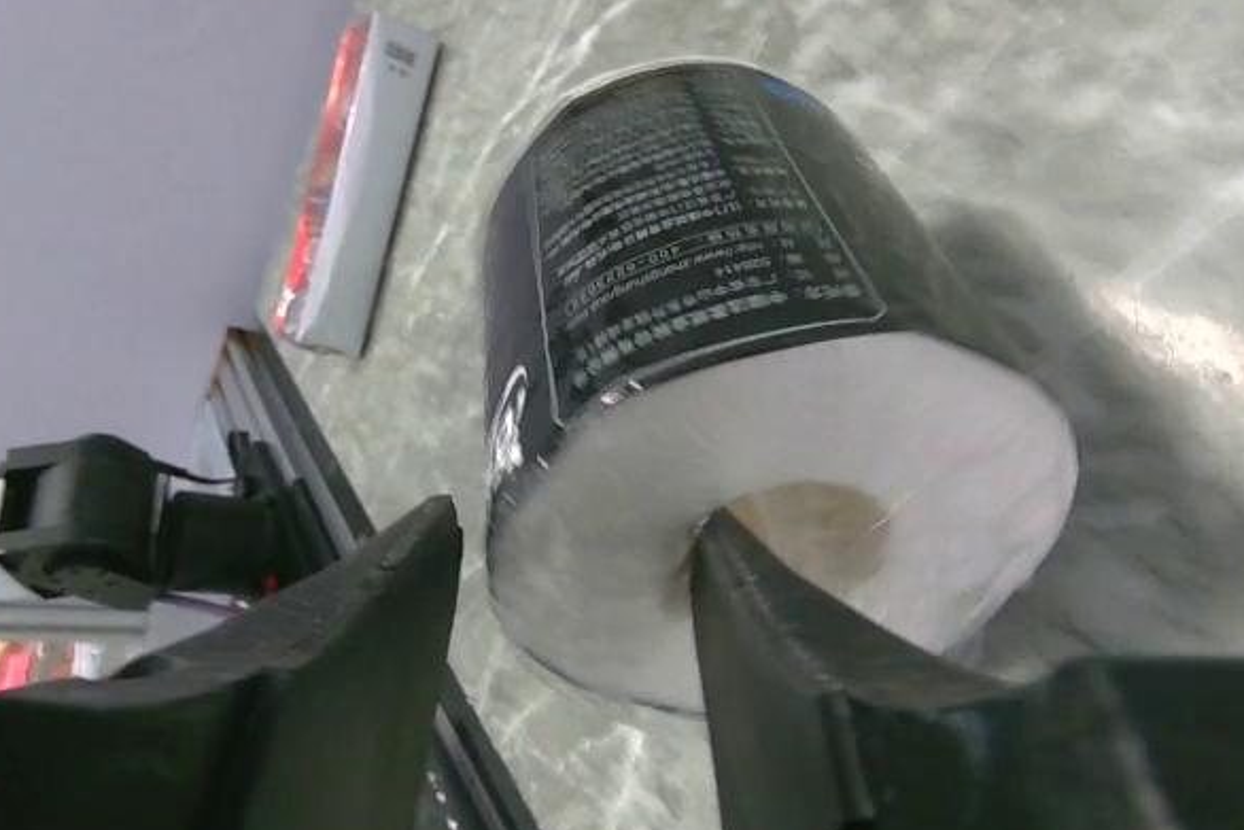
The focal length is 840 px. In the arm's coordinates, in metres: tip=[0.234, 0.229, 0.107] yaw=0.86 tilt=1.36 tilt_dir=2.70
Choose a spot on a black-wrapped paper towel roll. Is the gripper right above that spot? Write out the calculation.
Black-wrapped paper towel roll: pixel (712, 228)
Spot straight below the gripper: (886, 575)
Offset right in the picture ≈ 0.039 m, ignoring height (the point only appears left of the landing spot because of the viewpoint)
Offset up in the picture ≈ 0.041 m
Picture right, in the arm's axes = (cos(yaw), sin(yaw)) = (cos(0.86), sin(0.86)) = (0.652, 0.758)
Picture up, in the arm's axes = (-sin(yaw), cos(yaw)) = (-0.758, 0.652)
Move = offset right * picture right + offset up * picture up = 0.039 * (0.652, 0.758) + 0.041 * (-0.758, 0.652) = (-0.006, 0.056) m
New position = tip + move = (0.234, 0.229) + (-0.006, 0.056) = (0.228, 0.285) m
Length of the move = sqrt((-0.006)^2 + 0.056^2) = 0.056 m
Lined up (within 0.02 m)? 0.056 >= 0.02, so no
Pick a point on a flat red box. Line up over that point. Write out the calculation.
Flat red box: pixel (351, 185)
Spot straight below the gripper: (886, 575)
Offset right in the picture ≈ -0.285 m
Offset up in the picture ≈ 0.253 m
Picture right, in the arm's axes = (cos(yaw), sin(yaw)) = (cos(0.86), sin(0.86)) = (0.652, 0.758)
Picture up, in the arm's axes = (-sin(yaw), cos(yaw)) = (-0.758, 0.652)
Move = offset right * picture right + offset up * picture up = -0.285 * (0.652, 0.758) + 0.253 * (-0.758, 0.652) = (-0.378, -0.051) m
New position = tip + move = (0.234, 0.229) + (-0.378, -0.051) = (-0.144, 0.178) m
Length of the move = sqrt((-0.378)^2 + (-0.051)^2) = 0.381 m
Lined up already (within 0.02 m)? 0.381 >= 0.02, so no
